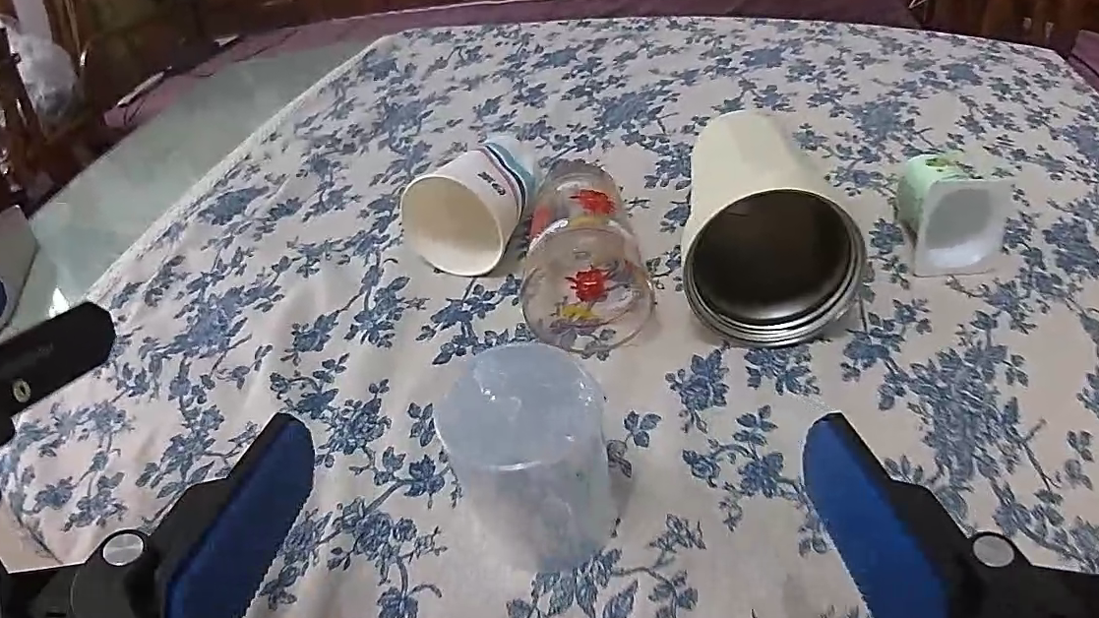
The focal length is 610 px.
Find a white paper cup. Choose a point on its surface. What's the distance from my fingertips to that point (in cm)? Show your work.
Where the fingertips would meet: pixel (563, 420), depth ≈ 12.9 cm
White paper cup: pixel (464, 220), depth ≈ 36.4 cm
Forward = object depth - fingertip depth = 36.4 - 12.9 = 23.5 cm
Right of the fingertips ≈ -5.7 cm
Down from the fingertips ≈ -5.6 cm
Straight-line distance = sqrt(forward^2 + right^2 + down^2) = sqrt(23.5^2 + (-5.7)^2 + (-5.6)^2) = 24.8 cm
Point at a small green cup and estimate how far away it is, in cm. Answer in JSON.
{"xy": [951, 216], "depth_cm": 29.7}
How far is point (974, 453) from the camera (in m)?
0.221
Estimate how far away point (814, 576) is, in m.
0.198
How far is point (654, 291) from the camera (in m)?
0.335
